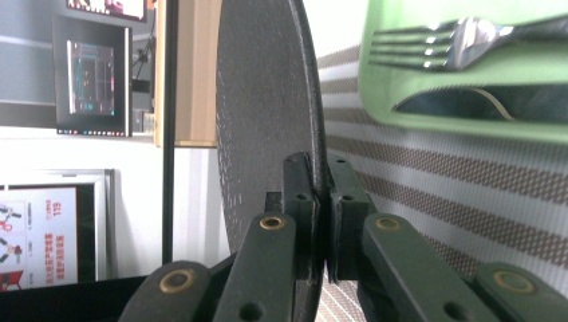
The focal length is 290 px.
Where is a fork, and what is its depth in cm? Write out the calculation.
Pixel: (441, 47)
Endpoints: (465, 17), (471, 63)
Size in pixels = √((471 − 465)² + (63 − 17)²) = 46 px
True size ≈ 2.3 cm
Distance = focal length × true size ÷ size in pixels = 290 × 2.3 ÷ 46 = 14.5 cm
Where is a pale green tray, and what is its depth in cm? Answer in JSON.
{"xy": [531, 63], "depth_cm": 11.4}
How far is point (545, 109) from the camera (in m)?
0.11
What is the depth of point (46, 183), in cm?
117.4
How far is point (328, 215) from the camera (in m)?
0.08
